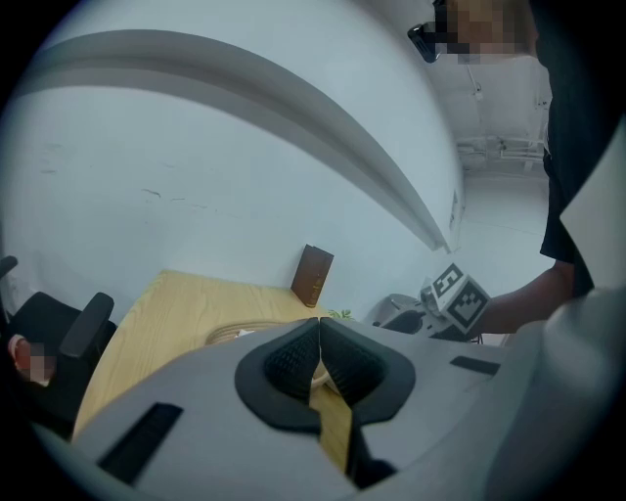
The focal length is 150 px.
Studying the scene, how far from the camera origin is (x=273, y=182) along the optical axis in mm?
529

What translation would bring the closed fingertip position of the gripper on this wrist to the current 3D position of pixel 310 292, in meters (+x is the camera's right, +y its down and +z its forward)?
(-0.025, 0.115, 0.449)

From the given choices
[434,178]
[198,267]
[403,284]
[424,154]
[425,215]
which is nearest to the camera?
[198,267]

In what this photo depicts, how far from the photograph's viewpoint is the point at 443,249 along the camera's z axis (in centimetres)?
212.7

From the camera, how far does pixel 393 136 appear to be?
0.603 meters

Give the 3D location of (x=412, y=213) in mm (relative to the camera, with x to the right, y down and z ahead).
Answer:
(894, -322, 1196)

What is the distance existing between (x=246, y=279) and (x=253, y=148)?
1.652 feet

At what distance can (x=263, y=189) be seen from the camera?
0.516 meters

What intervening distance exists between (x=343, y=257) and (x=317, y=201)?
1.159 ft

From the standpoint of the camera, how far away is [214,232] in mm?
459

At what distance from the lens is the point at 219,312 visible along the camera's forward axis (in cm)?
33.2

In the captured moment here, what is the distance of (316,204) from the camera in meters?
0.653

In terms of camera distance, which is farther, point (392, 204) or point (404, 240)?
point (404, 240)

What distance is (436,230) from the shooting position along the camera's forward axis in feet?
4.574

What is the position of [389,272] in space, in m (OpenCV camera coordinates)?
(0.640, 0.203, 1.177)

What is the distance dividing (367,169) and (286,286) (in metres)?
0.779

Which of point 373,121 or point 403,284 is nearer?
point 373,121

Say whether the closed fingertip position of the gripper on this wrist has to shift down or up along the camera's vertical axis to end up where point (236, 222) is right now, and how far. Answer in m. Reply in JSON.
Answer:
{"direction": "up", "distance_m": 0.148}

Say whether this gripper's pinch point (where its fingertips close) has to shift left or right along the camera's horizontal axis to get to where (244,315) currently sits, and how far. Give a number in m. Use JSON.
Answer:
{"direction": "left", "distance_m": 0.204}

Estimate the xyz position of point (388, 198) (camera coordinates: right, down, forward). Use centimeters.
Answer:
(51.9, -35.6, 94.5)

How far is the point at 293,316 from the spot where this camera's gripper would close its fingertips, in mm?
394

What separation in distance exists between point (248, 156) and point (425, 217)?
4.866 ft

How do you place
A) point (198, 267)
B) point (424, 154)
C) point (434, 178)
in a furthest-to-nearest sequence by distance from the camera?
point (434, 178), point (424, 154), point (198, 267)

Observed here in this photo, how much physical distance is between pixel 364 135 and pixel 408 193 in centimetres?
59.5

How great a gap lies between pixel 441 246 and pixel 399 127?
87.06 inches

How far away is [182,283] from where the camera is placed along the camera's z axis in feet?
1.194

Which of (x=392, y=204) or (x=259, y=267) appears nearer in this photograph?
(x=259, y=267)
